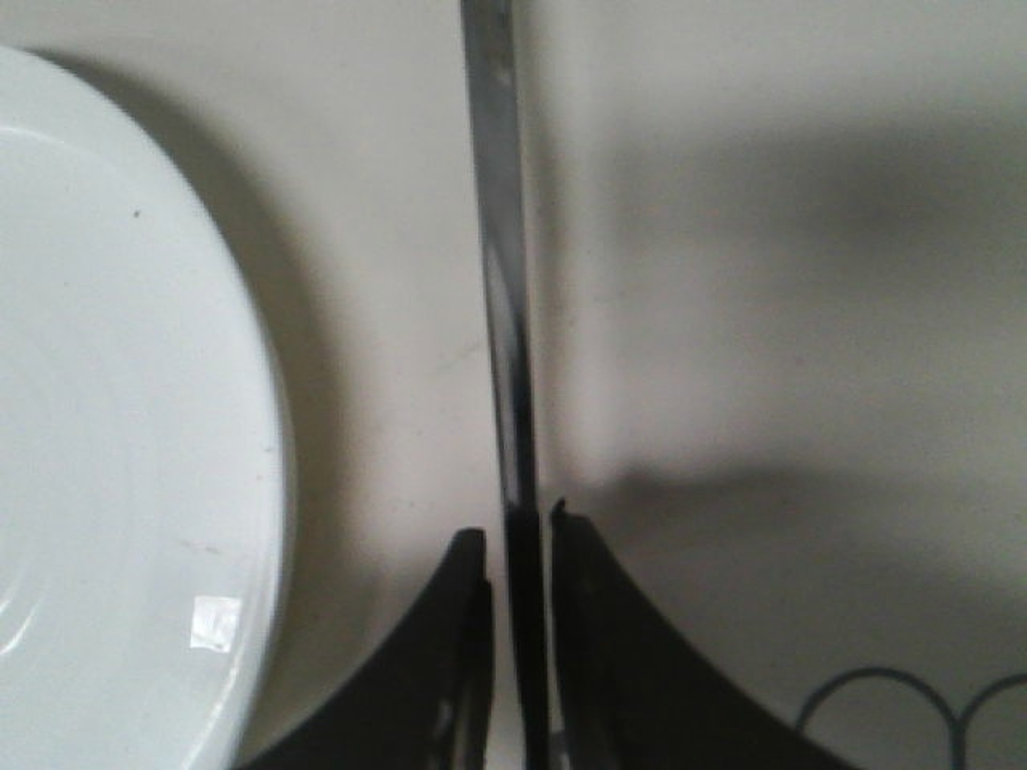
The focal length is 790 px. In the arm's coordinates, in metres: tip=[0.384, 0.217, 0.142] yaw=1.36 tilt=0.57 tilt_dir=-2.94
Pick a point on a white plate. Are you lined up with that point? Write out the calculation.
White plate: pixel (145, 457)
Where the gripper would land: (548, 574)
Gap right in the image ≈ -0.077 m
Gap up in the image ≈ 0.021 m
Image right, in the arm's axes = (cos(yaw), sin(yaw)) = (cos(1.36), sin(1.36)) = (0.209, 0.978)
Image up, in the arm's axes = (-sin(yaw), cos(yaw)) = (-0.978, 0.209)
Move = gap right × image right + gap up × image up = -0.077 × (0.209, 0.978) + 0.021 × (-0.978, 0.209) = (-0.037, -0.071) m
Goal = tip + move = (0.384, 0.217) + (-0.037, -0.071) = (0.347, 0.146) m
Distance to move = √((-0.037)² + (-0.071)²) = 0.080 m
Lined up (within 0.02 m)? 0.080 ≥ 0.02, so no
